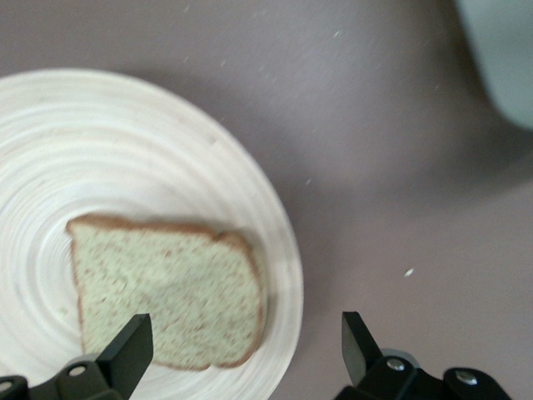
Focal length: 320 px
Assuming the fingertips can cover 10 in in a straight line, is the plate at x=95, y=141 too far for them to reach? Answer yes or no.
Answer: No.
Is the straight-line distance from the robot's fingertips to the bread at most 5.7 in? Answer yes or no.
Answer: Yes.
